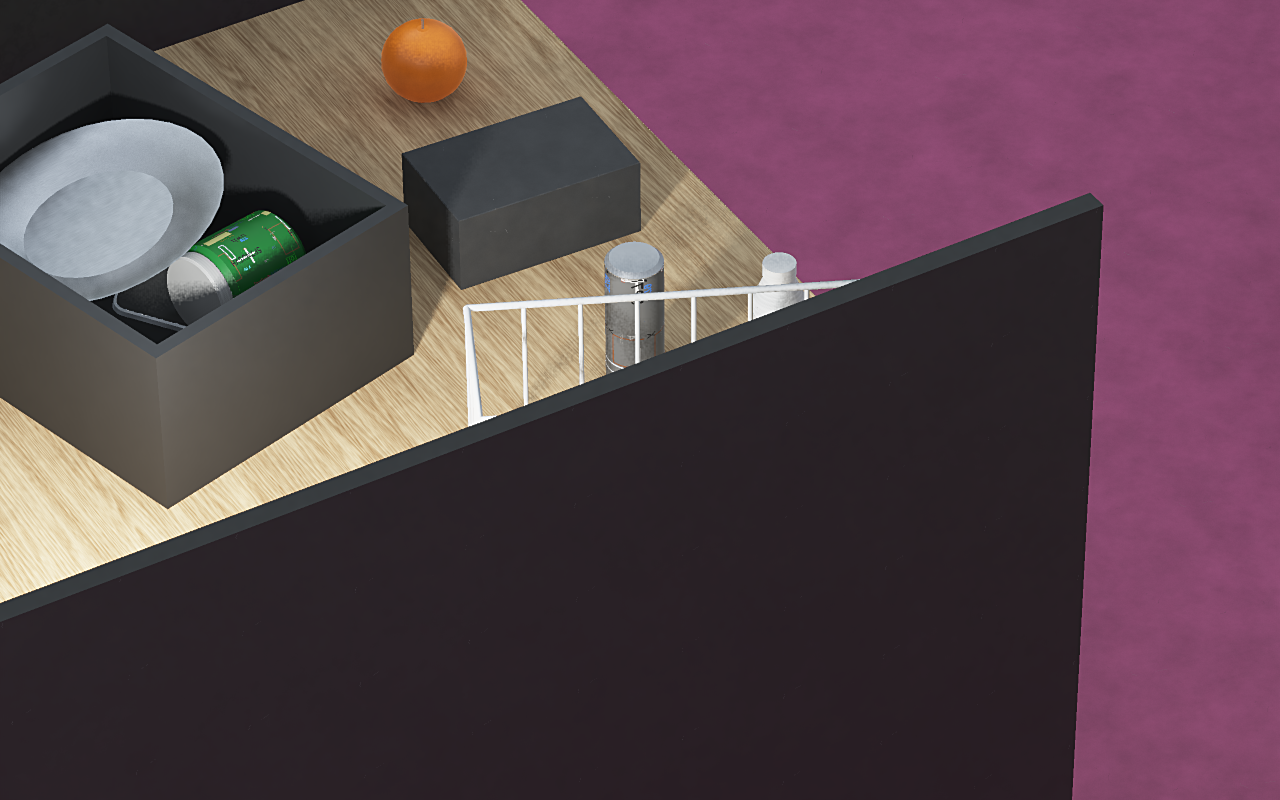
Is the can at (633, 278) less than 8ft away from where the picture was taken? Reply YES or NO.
NO
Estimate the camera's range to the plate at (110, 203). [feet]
17.4ft
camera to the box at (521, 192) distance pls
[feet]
17.5ft
